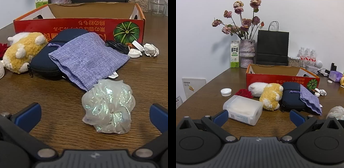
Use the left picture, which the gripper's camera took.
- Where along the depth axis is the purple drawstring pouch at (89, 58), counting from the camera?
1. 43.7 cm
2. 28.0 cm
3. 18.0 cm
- 2. 28.0 cm
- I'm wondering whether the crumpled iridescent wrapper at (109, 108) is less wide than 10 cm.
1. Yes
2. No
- 1. Yes
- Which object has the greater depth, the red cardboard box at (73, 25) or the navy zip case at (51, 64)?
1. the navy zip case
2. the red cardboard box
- 2. the red cardboard box
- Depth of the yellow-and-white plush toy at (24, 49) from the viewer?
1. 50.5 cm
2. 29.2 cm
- 2. 29.2 cm
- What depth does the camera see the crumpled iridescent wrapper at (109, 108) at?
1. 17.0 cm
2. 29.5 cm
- 1. 17.0 cm
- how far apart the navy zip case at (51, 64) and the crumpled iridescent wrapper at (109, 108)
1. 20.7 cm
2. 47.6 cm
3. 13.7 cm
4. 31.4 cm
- 3. 13.7 cm
